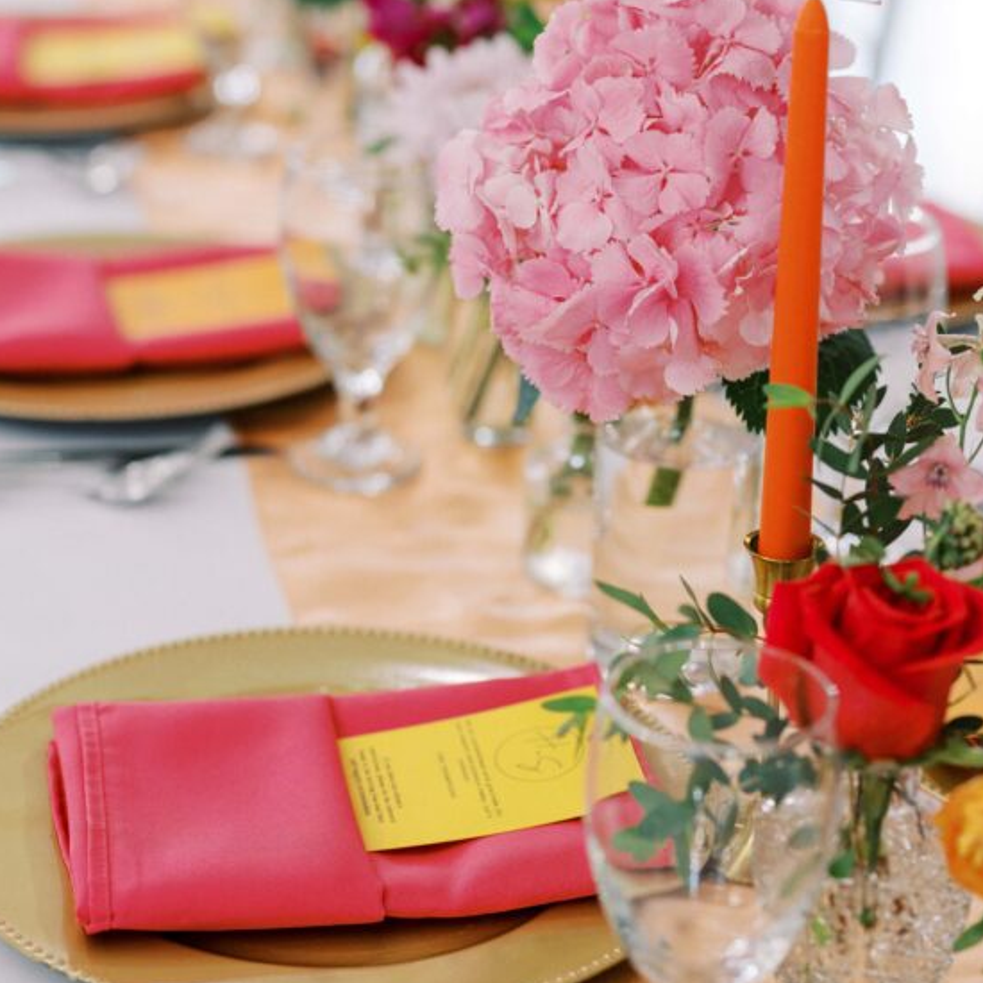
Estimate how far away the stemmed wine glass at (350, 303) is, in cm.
141.7
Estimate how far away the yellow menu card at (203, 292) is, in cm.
160.4
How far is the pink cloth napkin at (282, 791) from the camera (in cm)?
98.1
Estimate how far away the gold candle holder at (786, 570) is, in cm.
92.2
